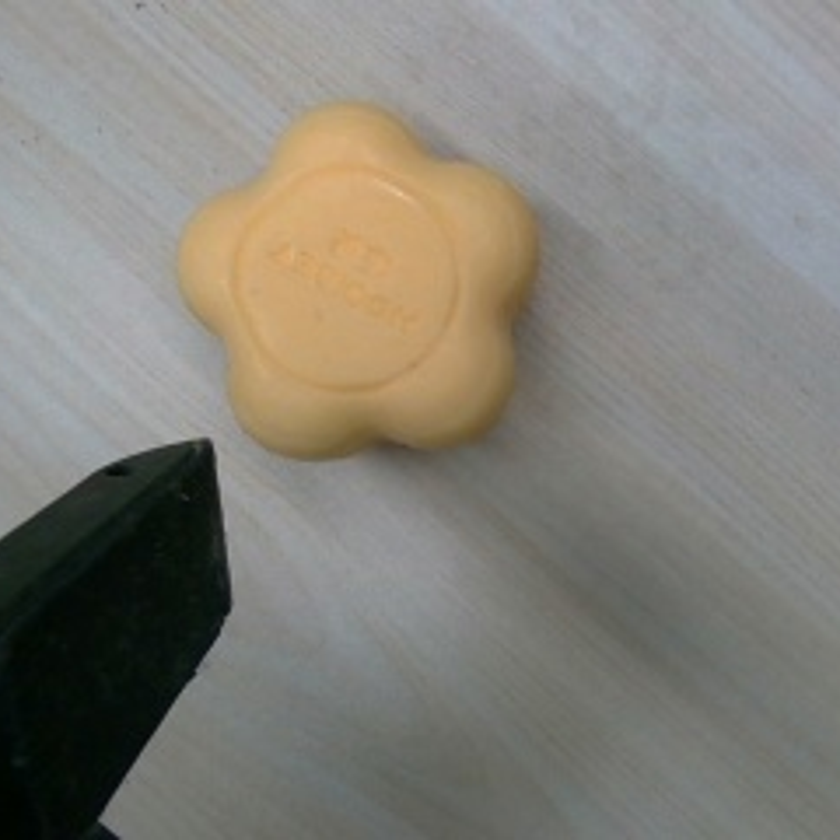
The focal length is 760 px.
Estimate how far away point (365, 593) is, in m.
0.167
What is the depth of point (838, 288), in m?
0.166
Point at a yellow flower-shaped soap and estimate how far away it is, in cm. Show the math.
Position in the image: (355, 264)
Endpoints: (183, 281), (530, 281)
Size in the image = 530 - 183 = 347 px
Physical size: about 6.0 cm
Depth = focal length * physical size / size in the image = 760 * 6.0 / 347 = 13.1 cm
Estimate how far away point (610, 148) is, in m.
0.165
